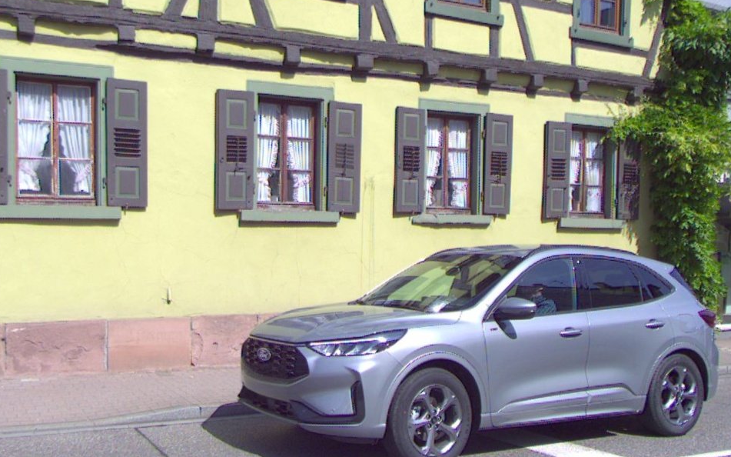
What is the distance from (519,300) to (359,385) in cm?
146

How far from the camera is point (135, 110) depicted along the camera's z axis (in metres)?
8.50

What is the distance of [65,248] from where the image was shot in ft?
26.6

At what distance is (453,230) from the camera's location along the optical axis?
1102 cm

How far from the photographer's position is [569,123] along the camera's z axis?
12446 millimetres

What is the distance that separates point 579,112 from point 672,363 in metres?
5.96

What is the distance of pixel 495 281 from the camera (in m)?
7.54

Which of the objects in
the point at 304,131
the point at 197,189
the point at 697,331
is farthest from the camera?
the point at 304,131

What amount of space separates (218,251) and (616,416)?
185 inches

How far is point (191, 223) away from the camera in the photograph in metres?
8.90

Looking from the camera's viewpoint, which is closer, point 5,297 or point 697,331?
point 697,331

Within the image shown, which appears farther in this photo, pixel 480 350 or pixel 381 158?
pixel 381 158

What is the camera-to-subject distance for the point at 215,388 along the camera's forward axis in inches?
305

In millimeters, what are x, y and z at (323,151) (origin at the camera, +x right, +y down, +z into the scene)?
(-566, -963, 9891)

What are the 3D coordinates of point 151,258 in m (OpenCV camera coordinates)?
(-2.52, 0.34, 8.65)

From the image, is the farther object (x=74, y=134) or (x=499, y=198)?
(x=499, y=198)

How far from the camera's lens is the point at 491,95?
37.4 ft

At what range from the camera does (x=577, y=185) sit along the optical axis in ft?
41.1

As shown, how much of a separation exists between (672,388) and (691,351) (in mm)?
402

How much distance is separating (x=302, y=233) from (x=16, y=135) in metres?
3.63

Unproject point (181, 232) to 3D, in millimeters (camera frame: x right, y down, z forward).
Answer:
(-2201, 49, 8849)

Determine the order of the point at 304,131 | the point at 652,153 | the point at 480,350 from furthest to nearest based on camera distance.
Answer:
the point at 652,153
the point at 304,131
the point at 480,350

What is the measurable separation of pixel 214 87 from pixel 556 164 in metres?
5.64
